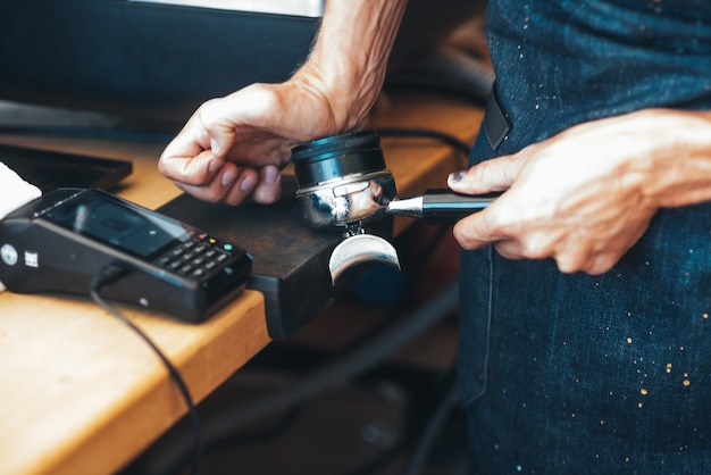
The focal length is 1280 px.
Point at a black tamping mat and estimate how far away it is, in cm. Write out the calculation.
Position in the image: (278, 256)
Endpoints: (178, 197), (340, 294)
Size in pixels = sqrt((340 - 178)^2 + (294 - 197)^2) = 189 px
Actual size: about 15.0 cm
Depth = focal length * actual size / size in pixels = 1280 * 15.0 / 189 = 101.6 cm
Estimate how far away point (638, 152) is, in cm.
92.7
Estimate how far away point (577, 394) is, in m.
1.099
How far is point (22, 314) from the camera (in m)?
0.937
